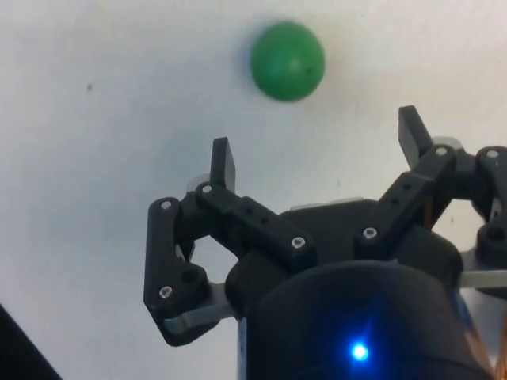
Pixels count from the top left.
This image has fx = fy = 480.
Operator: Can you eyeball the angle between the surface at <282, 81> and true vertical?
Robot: 79 degrees
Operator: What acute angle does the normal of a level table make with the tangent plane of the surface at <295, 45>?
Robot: 35 degrees
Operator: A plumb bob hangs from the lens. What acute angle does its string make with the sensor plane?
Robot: 49 degrees
